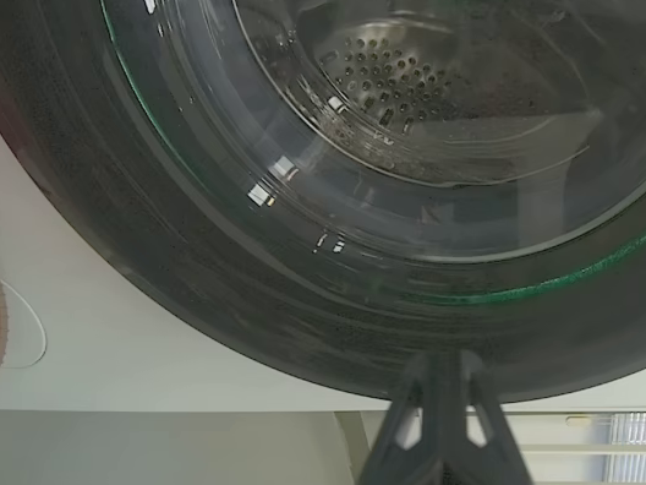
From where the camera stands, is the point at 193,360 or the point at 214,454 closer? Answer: point at 193,360
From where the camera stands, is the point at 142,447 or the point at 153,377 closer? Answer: point at 153,377
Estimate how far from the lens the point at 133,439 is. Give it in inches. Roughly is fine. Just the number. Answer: 33
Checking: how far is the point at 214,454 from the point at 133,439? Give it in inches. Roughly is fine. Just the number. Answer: 10
